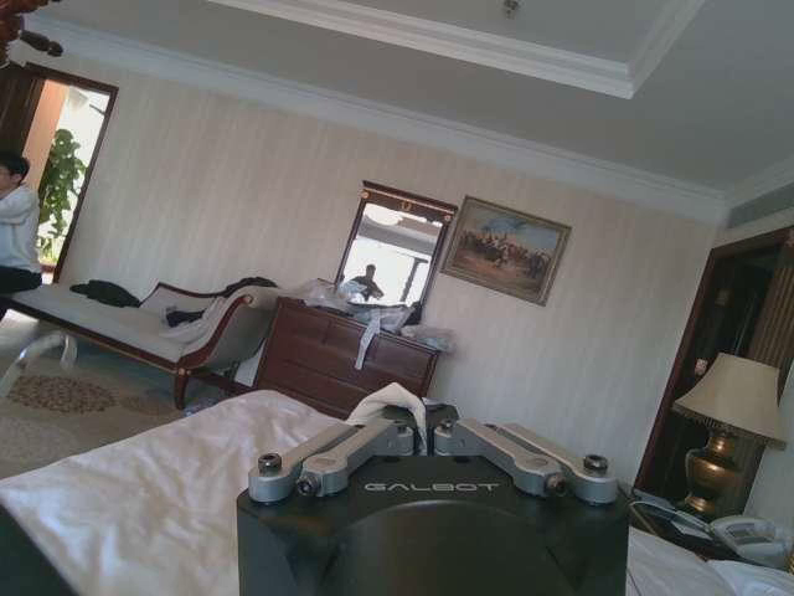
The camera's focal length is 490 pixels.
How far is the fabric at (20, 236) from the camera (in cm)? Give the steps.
Physical size ≈ 55.3 cm
Opposite edges: (20, 186), (20, 268)
Apparent size = 268 - 186 = 82 px
Distance from the camera = focal length * physical size / apparent size = 490 * 55.3 / 82 = 330.5 cm
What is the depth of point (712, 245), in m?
3.40
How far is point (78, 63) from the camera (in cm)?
428.3
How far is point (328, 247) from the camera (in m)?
3.84
